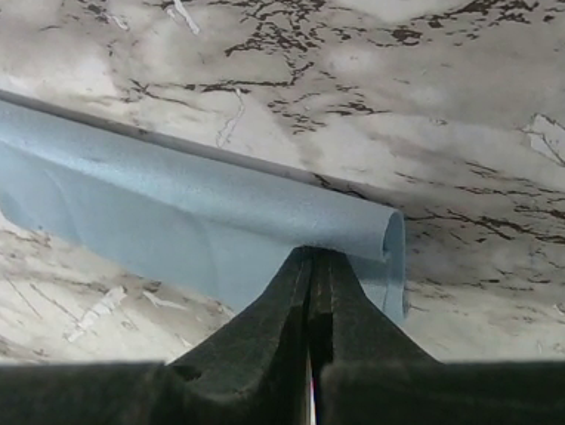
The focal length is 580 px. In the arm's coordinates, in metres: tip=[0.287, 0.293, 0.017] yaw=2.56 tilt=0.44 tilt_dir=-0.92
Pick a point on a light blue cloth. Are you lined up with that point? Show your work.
Light blue cloth: pixel (197, 222)
Where the gripper would land: (320, 248)
Error right in the image: about -0.036 m
Error up in the image: about -0.002 m
Image right, in the arm's axes = (cos(yaw), sin(yaw)) = (cos(2.56), sin(2.56)) = (-0.836, 0.549)
Image up, in the arm's axes = (-sin(yaw), cos(yaw)) = (-0.549, -0.836)
Move = error right * image right + error up * image up = -0.036 * (-0.836, 0.549) + (-0.002) * (-0.549, -0.836) = (0.031, -0.018) m
New position = tip + move = (0.287, 0.293) + (0.031, -0.018) = (0.318, 0.275) m
Length of the move = sqrt(0.031^2 + (-0.018)^2) = 0.036 m
Lined up (within 0.02 m)? 0.036 >= 0.02, so no
